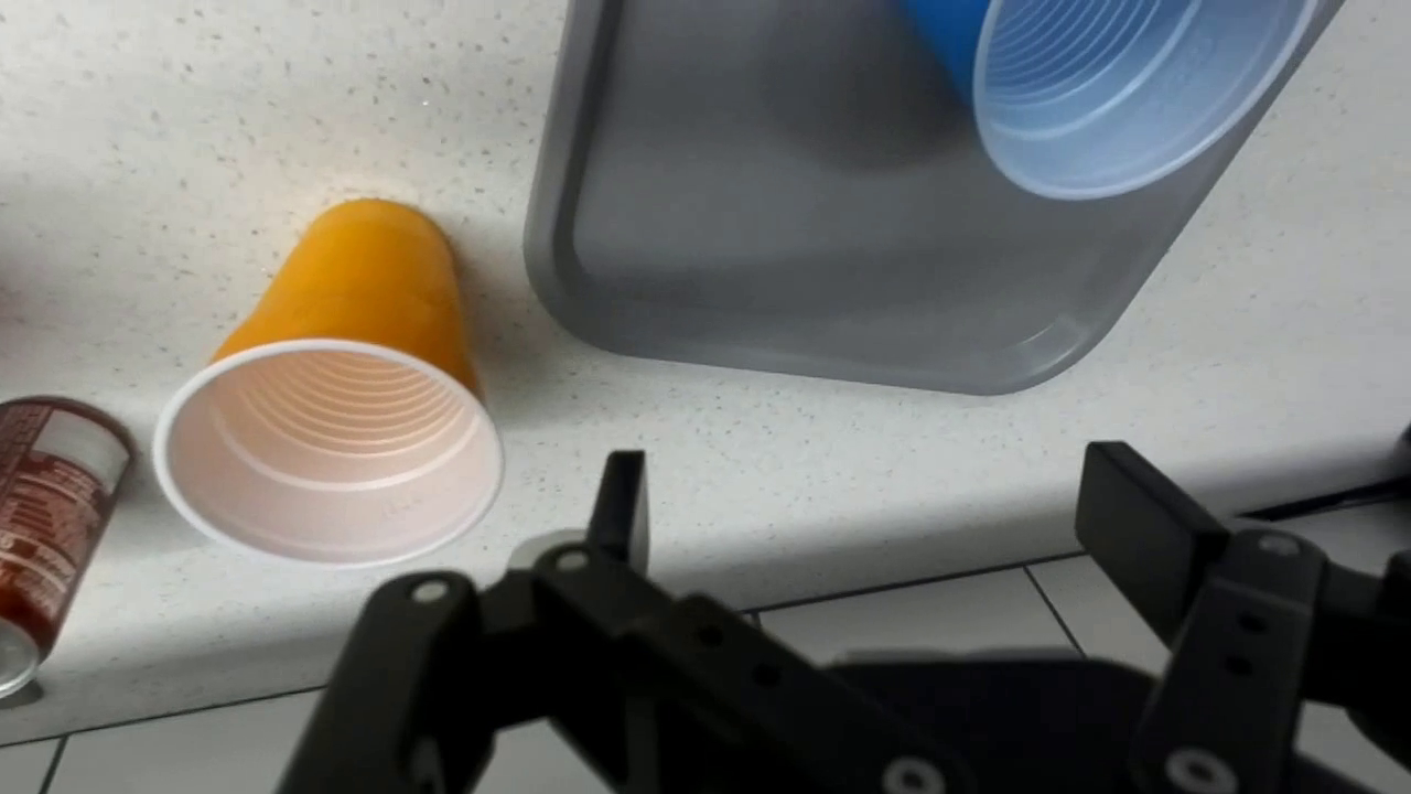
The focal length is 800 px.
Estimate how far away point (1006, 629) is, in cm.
55.7
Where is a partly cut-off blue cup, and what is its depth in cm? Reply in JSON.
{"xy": [1109, 84], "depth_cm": 25.4}
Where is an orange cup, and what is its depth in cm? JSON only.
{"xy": [331, 455], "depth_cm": 28.2}
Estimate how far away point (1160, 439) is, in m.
0.530
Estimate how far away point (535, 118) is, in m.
0.304
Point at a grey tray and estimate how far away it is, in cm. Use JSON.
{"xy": [781, 227], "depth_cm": 35.5}
